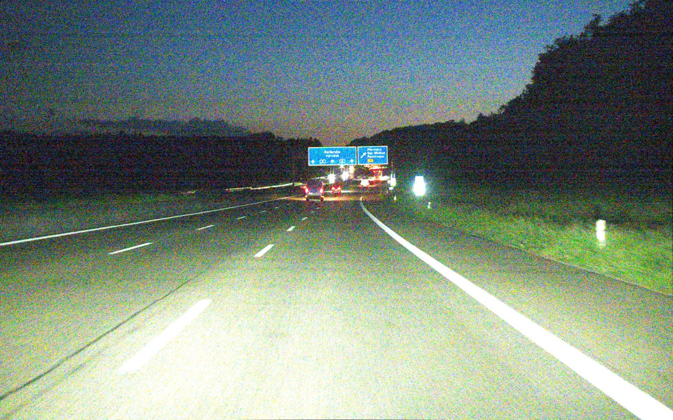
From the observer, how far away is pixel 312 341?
12.6 meters

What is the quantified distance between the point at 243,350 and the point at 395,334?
7.64ft

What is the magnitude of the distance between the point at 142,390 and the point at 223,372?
1.08 metres

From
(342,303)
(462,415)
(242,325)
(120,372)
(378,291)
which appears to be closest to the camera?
(462,415)

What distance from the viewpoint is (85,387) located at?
9.41 metres

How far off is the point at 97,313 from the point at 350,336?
3.71 m

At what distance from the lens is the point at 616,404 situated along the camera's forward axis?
8.97m

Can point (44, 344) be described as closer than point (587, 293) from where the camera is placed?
Yes

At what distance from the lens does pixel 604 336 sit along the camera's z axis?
528 inches

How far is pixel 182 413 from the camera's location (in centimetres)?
843

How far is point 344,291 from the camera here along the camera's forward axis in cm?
1893

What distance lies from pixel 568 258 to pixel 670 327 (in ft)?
45.9

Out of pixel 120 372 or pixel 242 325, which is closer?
pixel 120 372

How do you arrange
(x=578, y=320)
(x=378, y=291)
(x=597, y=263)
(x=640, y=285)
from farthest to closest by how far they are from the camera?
1. (x=597, y=263)
2. (x=640, y=285)
3. (x=378, y=291)
4. (x=578, y=320)

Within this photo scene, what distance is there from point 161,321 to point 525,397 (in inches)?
241

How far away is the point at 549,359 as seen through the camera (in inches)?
452

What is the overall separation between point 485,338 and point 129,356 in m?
4.08

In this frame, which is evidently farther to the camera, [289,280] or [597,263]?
[597,263]

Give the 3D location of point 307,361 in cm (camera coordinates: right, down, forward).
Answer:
(-25, 144, 1114)

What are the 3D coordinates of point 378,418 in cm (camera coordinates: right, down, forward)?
(30, 147, 836)

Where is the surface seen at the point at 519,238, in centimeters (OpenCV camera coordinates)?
(593, 104, 3846)

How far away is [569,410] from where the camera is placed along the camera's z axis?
8826 millimetres

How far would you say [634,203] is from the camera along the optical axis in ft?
128
